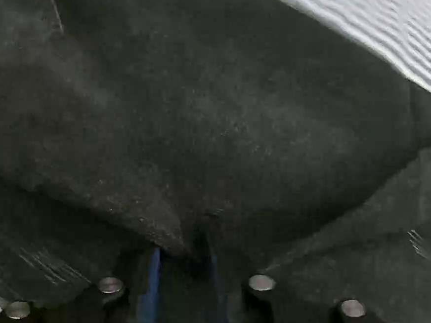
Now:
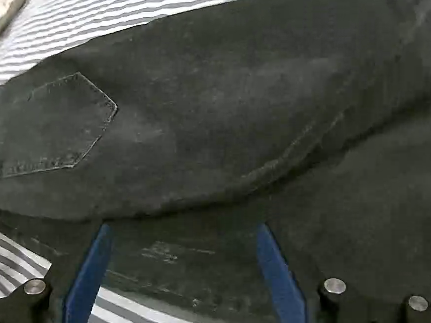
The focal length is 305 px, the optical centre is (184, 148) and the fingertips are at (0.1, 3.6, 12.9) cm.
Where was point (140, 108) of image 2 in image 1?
[93, 52]
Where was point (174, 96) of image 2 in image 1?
[152, 62]
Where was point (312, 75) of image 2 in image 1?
[319, 144]
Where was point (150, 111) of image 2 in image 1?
[105, 63]
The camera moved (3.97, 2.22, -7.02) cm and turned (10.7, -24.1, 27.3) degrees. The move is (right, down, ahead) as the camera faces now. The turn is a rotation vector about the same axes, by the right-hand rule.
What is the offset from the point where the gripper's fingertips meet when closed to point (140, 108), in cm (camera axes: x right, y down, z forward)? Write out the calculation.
Match in image 1: (93, 52)
Lens distortion: too large to triangulate
Depth by eye ≈ 24.8 cm
Right of the camera = (x - centre x) · depth / focal length = (140 - 184) · 24.8 / 305 = -3.6 cm
Down from the camera = (y - centre y) · depth / focal length = (108 - 148) · 24.8 / 305 = -3.3 cm
From the fingertips = (right, down, depth) - fingertips = (-3.6, -3.3, 24.8) - (0.1, 3.6, 12.9) = (-3.7, -6.9, 11.9) cm
Between the fingers? no
